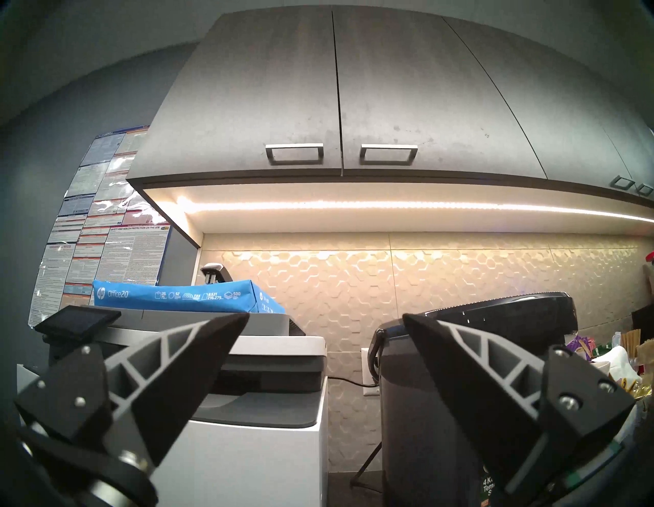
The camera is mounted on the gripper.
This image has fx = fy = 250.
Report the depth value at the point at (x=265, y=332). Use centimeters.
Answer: About 31.3 centimeters.
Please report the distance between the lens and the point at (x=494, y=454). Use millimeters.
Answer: About 56 millimeters.
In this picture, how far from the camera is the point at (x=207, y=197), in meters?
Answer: About 0.574 meters.
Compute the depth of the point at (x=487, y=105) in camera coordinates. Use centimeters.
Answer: About 56.0 centimeters.
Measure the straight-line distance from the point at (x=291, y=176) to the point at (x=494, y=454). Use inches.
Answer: About 19.2 inches.
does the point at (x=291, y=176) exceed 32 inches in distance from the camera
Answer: No.
